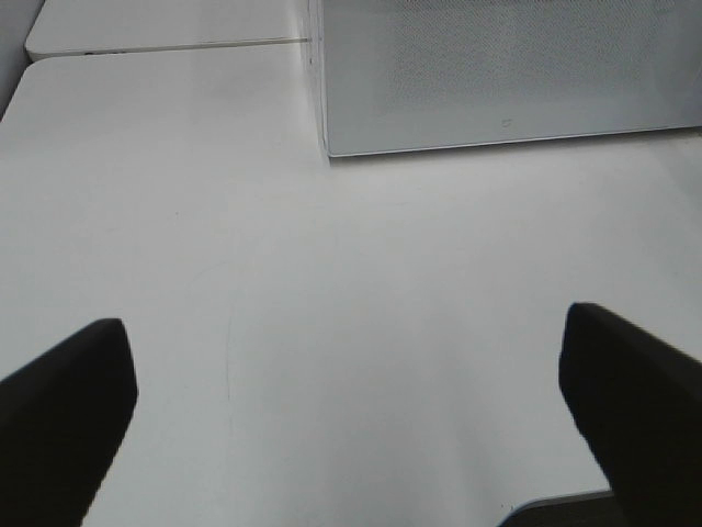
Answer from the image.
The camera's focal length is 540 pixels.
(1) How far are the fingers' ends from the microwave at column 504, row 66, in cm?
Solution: 43.0 cm
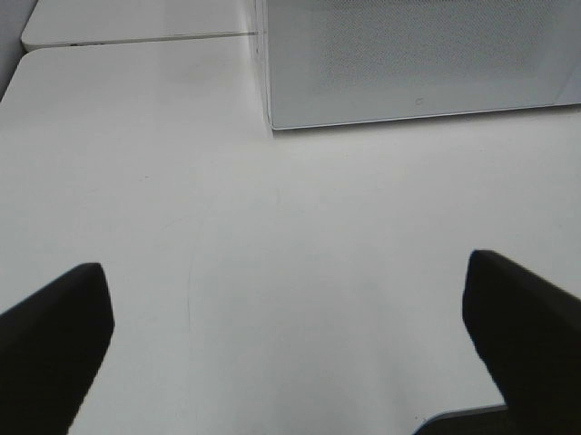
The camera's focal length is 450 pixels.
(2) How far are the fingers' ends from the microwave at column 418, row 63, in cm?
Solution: 43.4 cm
